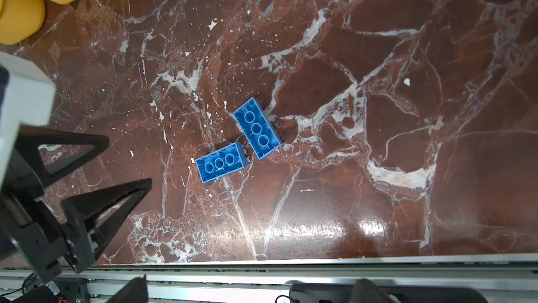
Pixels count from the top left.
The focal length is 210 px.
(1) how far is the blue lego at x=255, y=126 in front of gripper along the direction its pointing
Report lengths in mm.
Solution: ~189 millimeters
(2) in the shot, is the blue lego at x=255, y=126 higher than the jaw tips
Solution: yes
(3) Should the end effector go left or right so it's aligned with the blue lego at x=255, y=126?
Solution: right
